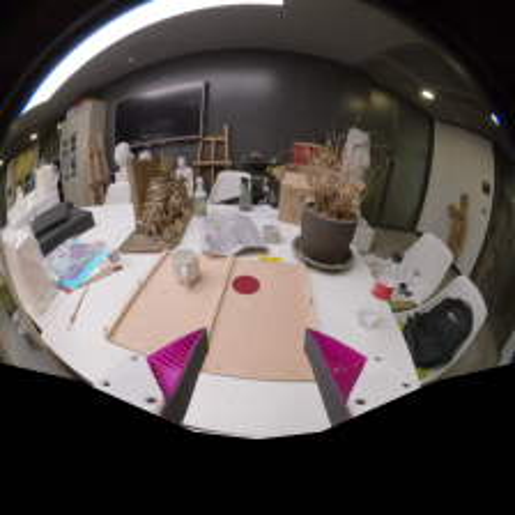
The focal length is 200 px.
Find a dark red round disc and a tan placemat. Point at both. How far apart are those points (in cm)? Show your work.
Dark red round disc: pixel (247, 283), depth ≈ 64.0 cm
Tan placemat: pixel (260, 323), depth ≈ 51.4 cm
Gap across the image ≈ 9.8 cm
Depth gap = 64.0 − 51.4 = 12.6 cm
Total distance = √(gap across the image² + depth gap²) = √(9.8² + 12.6²) = 16.0 cm
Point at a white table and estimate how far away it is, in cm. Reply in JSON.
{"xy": [254, 410], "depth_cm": 31.3}
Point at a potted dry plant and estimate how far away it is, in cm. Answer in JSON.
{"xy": [329, 226], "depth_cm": 64.6}
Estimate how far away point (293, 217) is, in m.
1.053
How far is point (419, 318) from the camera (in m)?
0.775
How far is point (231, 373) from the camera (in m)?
0.380
